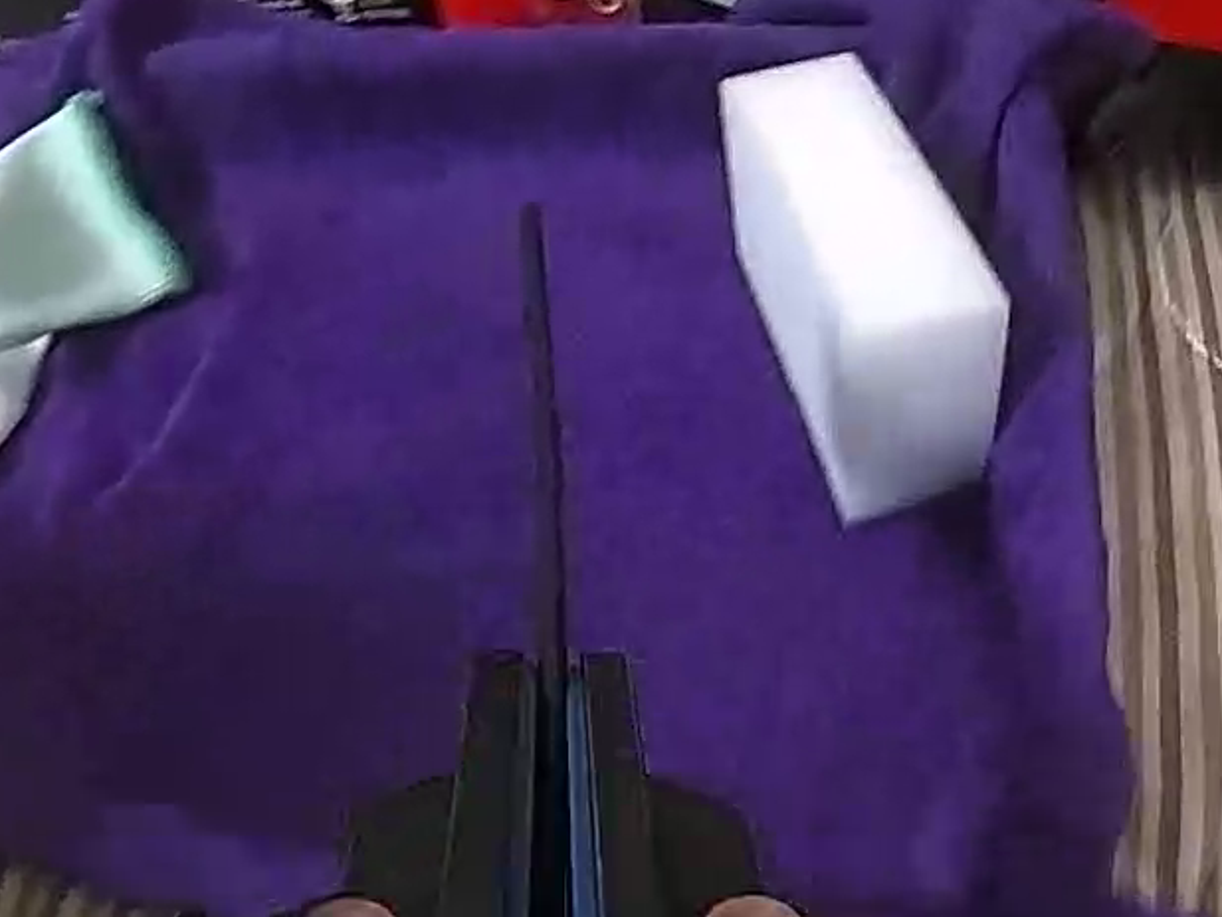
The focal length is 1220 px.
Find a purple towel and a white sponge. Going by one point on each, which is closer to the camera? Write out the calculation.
Purple towel: pixel (208, 607), depth: about 24.6 cm
White sponge: pixel (870, 276), depth: about 20.0 cm
Comparison: 20.0 < 24.6
Closer: white sponge
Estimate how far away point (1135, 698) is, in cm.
20.2
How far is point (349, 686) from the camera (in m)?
0.23
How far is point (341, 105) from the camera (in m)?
0.31
